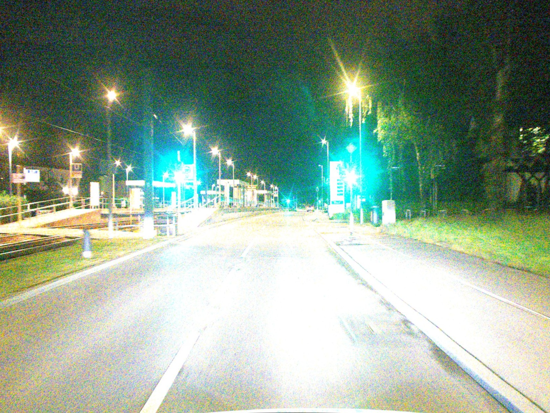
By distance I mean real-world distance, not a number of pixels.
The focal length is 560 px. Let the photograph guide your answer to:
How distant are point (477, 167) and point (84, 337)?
50.4m

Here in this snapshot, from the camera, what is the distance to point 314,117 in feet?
162

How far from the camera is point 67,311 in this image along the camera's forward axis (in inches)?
292

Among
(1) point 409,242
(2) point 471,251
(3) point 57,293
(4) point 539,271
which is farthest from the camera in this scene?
(1) point 409,242

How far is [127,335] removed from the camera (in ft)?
20.5

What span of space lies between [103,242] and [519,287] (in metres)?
13.3

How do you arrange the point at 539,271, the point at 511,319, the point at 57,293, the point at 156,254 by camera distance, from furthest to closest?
the point at 156,254
the point at 539,271
the point at 57,293
the point at 511,319

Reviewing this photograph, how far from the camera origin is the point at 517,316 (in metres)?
6.88

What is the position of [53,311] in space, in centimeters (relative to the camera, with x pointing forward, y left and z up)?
(744, 293, -133)

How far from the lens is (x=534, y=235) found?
40.1 ft

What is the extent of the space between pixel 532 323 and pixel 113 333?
483cm

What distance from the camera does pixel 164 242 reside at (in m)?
18.7

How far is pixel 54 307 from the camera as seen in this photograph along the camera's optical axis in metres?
7.70

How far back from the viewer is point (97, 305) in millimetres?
7943

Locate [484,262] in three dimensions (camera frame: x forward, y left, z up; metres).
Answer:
(12.31, -4.69, -1.18)

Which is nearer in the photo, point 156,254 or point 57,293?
point 57,293

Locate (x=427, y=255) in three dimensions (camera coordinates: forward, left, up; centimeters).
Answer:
(1401, -387, -119)

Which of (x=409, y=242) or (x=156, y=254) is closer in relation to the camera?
(x=156, y=254)

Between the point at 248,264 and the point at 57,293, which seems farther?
the point at 248,264

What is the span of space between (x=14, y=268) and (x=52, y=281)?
2.73 meters

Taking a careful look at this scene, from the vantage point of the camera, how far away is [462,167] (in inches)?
2029

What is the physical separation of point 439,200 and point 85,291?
1844 inches

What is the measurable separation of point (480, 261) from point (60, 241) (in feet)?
45.2
